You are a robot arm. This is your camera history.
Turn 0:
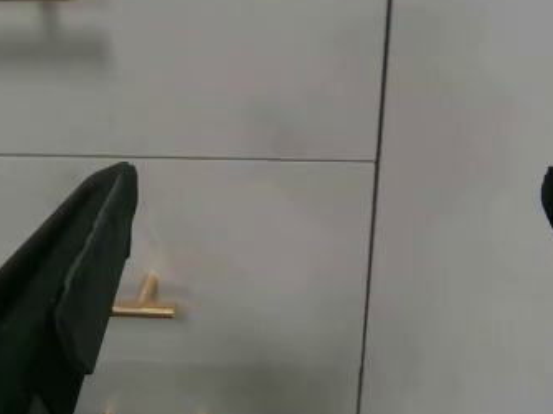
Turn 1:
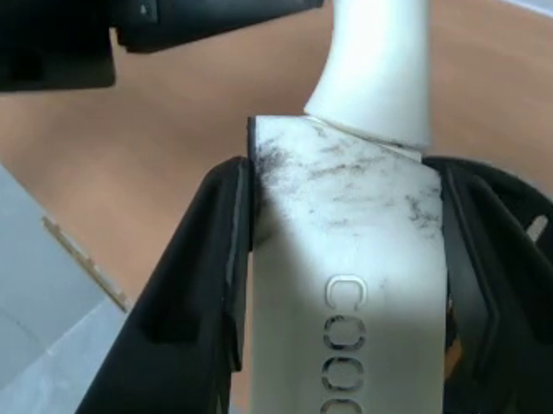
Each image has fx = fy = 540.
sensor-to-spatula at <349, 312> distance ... 4.6 inches
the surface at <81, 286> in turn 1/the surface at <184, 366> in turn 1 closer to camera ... the surface at <184, 366> in turn 1
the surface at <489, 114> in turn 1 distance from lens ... 23.0 inches
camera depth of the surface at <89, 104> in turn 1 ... 27.8 inches
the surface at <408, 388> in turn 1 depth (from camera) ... 4.6 inches
